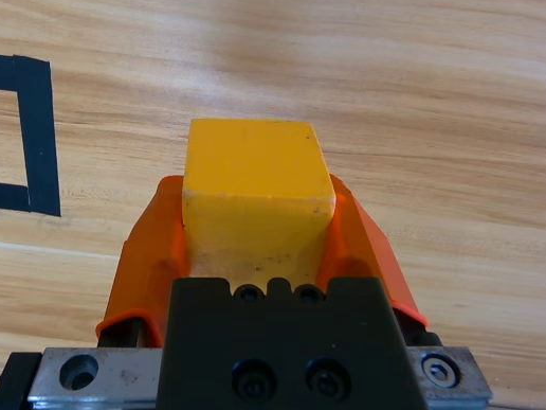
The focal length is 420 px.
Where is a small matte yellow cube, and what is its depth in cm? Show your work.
Location: (258, 195)
Opposite edges: (183, 203), (334, 203)
Size in the image = 334 − 183 = 151 px
True size ≈ 4.4 cm
Depth = focal length × true size ÷ size in the image = 420 × 4.4 ÷ 151 = 12.2 cm
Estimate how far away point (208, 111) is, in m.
0.233
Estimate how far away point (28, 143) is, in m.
0.246
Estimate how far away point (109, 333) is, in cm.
9.0
